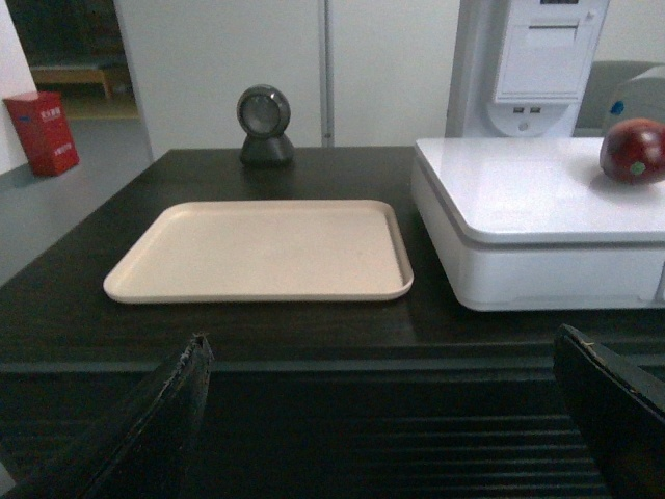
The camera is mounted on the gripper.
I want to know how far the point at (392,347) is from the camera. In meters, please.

0.348 m

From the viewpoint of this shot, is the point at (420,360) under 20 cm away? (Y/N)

N

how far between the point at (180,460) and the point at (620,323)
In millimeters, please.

387 mm

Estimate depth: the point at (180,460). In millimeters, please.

85 mm

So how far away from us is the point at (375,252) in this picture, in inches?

18.7 in

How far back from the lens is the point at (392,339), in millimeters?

355 mm

